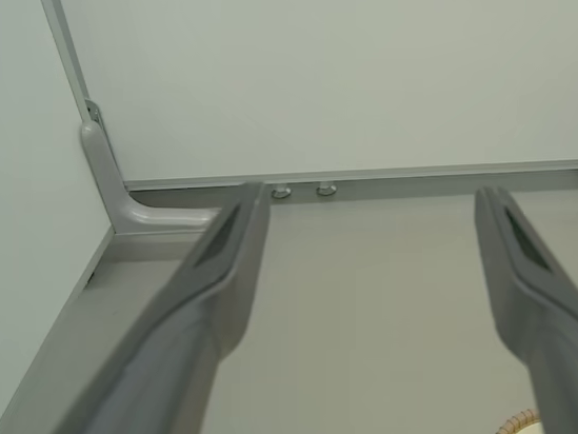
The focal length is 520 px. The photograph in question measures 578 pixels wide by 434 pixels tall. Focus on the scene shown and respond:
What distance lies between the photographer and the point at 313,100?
2.731 ft

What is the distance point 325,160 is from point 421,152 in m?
0.17

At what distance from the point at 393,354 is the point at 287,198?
0.40 m

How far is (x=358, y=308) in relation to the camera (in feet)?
2.49

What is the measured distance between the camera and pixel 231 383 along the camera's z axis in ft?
2.26

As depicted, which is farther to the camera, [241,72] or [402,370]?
[241,72]

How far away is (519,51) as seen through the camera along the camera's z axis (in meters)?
0.76

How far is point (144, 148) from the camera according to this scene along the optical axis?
35.39 inches

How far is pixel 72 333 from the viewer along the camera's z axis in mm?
788

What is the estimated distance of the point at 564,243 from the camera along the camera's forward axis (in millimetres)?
811

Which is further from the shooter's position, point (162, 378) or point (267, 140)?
point (267, 140)

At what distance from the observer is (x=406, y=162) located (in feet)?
2.93

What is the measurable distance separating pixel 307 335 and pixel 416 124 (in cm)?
38.7

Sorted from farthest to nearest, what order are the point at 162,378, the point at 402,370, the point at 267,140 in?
the point at 267,140 → the point at 402,370 → the point at 162,378

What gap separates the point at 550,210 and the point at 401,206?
267 mm

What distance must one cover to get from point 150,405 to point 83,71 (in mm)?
846

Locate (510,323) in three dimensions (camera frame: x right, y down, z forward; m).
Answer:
(0.038, 0.018, 0.086)

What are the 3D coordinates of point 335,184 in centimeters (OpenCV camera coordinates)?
(9.6, -6.3, 101.2)

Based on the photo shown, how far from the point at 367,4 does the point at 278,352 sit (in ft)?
1.68

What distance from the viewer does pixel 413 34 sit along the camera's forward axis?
758mm

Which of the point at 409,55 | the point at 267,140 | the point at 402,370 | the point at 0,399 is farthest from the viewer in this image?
the point at 267,140

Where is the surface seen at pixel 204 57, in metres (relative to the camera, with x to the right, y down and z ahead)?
(-0.125, -0.245, 0.798)

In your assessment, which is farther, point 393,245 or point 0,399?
point 393,245
